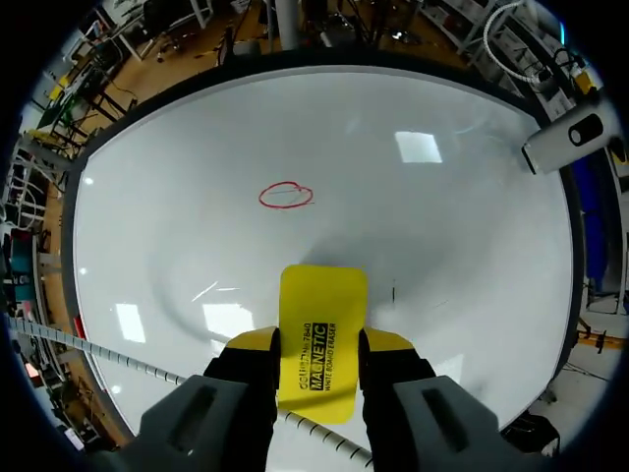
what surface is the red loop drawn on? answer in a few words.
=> a shiny white board
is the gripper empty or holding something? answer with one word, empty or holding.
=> holding
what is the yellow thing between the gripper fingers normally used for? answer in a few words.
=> wiping a whiteboard clean
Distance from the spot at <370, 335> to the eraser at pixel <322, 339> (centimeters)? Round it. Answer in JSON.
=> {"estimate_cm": 2}
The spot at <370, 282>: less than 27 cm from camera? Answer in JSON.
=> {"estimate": true}
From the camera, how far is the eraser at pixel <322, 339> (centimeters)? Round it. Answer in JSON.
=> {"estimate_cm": 9}
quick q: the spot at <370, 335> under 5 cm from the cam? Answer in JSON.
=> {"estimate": false}
